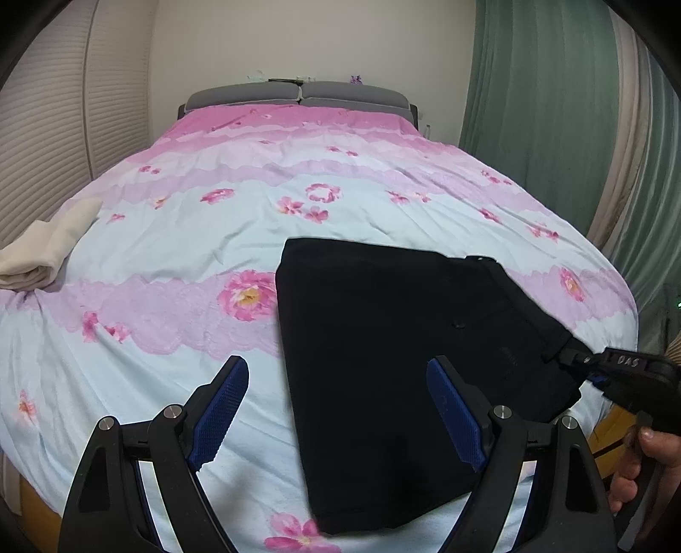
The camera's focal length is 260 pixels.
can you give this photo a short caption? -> robot grippers handling dark clothing on a floral bed
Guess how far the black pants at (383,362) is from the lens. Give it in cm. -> 20 cm.
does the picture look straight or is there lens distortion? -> there's a wide-angle, fisheye-like distortion with dark rounded corners.
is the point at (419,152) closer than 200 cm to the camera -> Yes.
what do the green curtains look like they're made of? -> some kind of fabric
